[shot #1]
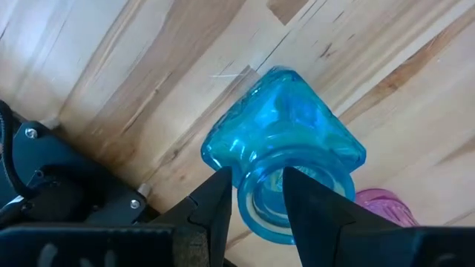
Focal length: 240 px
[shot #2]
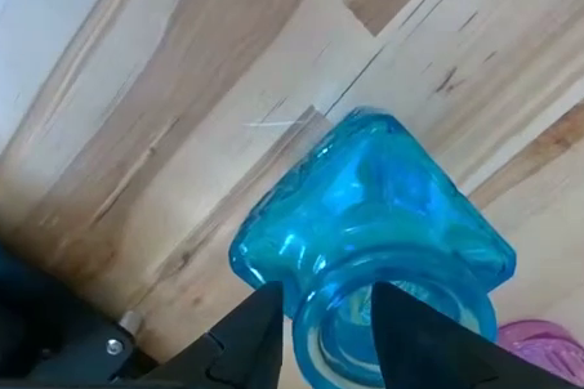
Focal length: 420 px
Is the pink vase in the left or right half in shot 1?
Right
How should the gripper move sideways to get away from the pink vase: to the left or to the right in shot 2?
Left
